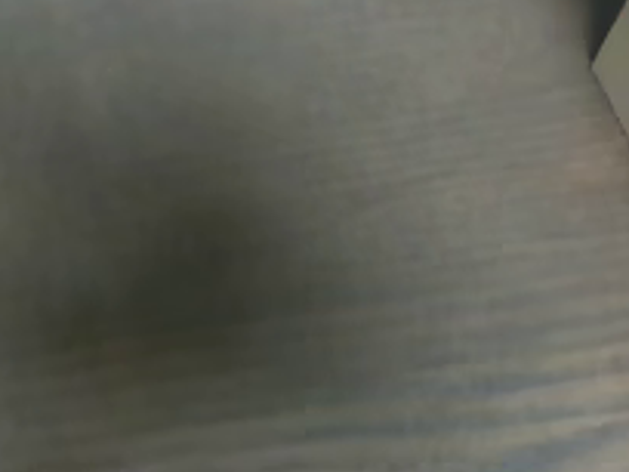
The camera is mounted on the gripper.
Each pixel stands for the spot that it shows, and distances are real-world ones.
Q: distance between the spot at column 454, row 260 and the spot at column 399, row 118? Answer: 5.0 cm
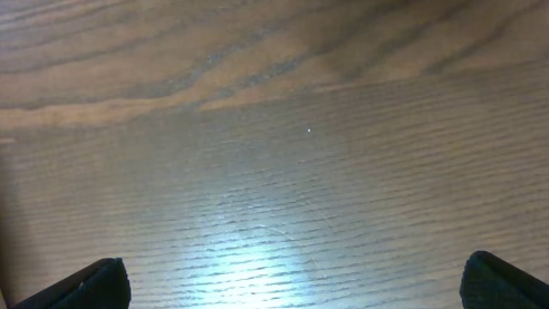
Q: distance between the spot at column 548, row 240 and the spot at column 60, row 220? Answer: 31.7 cm
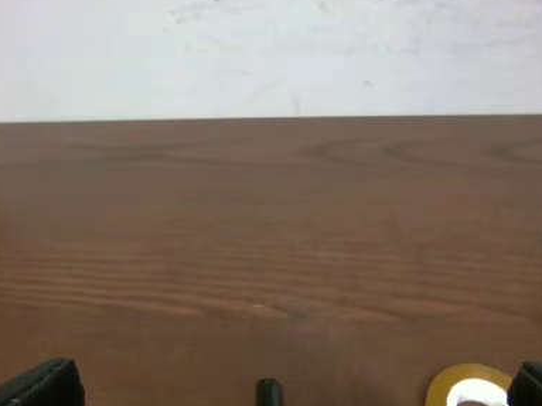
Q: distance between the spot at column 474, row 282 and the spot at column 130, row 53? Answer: 49.3 cm
